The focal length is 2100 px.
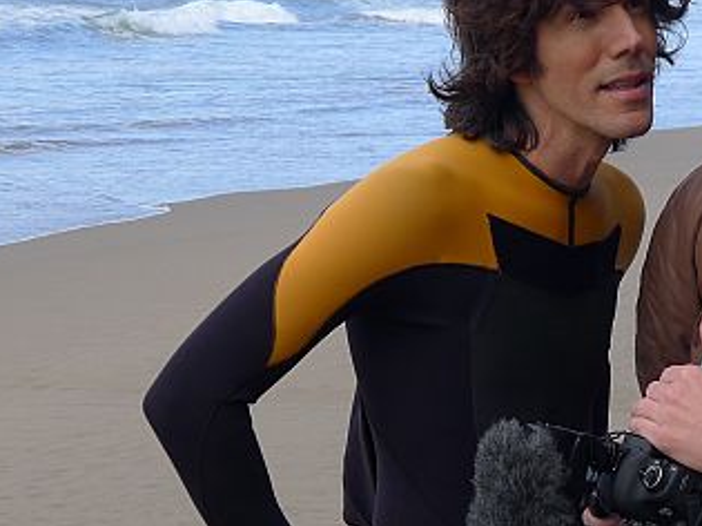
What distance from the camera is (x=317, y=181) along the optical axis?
16.7 meters

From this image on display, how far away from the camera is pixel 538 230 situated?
278 cm

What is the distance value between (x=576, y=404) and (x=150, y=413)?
0.57 metres

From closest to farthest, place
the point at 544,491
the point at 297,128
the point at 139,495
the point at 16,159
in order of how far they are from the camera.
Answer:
the point at 544,491
the point at 139,495
the point at 16,159
the point at 297,128

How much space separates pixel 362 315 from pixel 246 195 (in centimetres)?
1294

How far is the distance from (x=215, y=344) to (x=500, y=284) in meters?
0.38

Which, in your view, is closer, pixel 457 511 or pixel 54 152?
pixel 457 511

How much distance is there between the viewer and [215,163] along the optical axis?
18.0 meters

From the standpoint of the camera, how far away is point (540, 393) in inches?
109

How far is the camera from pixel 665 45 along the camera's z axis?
121 inches

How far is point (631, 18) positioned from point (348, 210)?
0.48 m

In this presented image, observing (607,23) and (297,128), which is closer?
(607,23)

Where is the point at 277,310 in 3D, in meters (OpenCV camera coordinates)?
(-0.09, 0.06, 2.70)

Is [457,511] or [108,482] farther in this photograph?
[108,482]

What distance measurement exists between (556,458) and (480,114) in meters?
0.66

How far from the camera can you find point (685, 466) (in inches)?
83.1

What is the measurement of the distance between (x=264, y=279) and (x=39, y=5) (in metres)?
43.1

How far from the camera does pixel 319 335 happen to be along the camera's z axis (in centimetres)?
274

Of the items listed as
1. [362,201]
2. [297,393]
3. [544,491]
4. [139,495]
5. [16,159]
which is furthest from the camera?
[16,159]

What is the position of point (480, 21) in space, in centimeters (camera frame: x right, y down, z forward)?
(17, -32, 280)

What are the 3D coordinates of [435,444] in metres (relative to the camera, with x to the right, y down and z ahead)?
(0.11, 0.24, 2.77)

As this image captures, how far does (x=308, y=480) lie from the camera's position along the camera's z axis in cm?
750

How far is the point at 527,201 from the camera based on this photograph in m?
2.77
